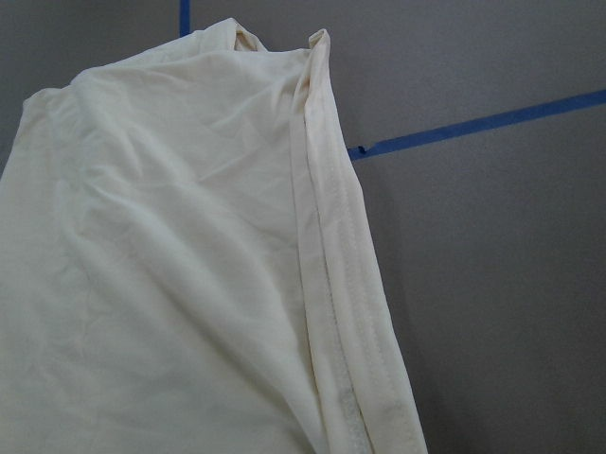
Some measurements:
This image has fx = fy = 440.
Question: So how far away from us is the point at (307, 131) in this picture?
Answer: About 11.8 inches

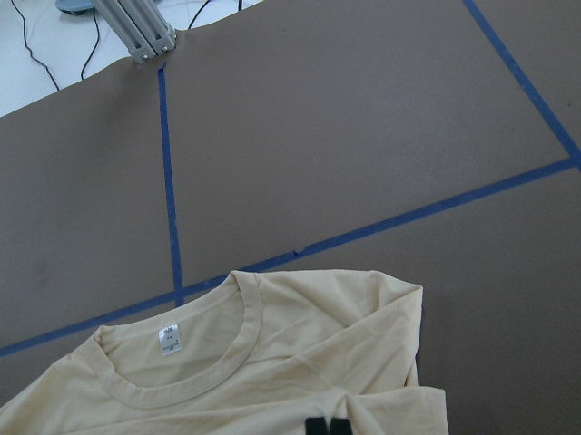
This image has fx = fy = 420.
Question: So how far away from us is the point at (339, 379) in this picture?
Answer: About 13.4 inches

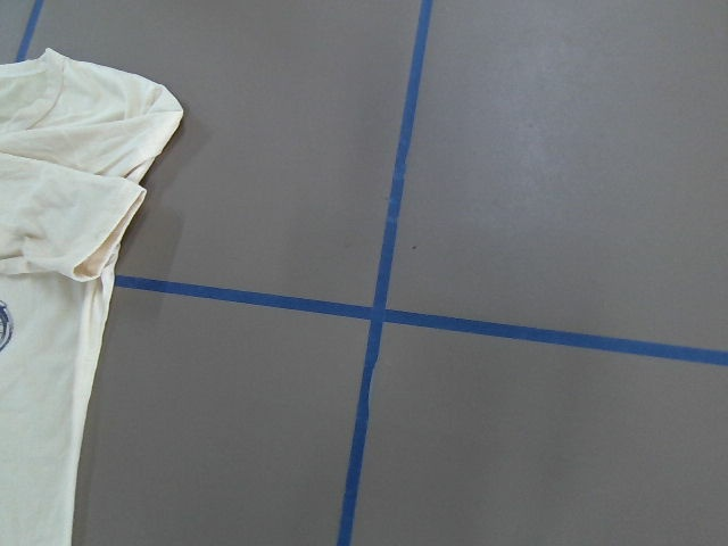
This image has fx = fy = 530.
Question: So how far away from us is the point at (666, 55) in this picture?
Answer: About 16.7 inches

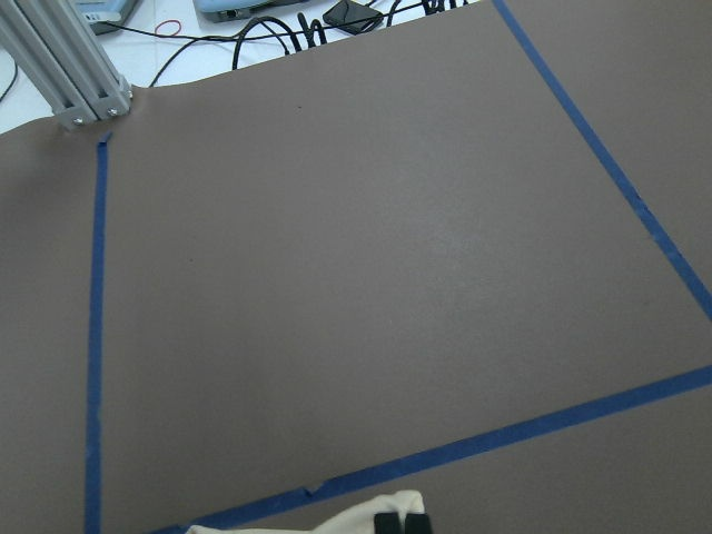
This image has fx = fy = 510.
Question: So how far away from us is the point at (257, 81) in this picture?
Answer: About 19.5 inches

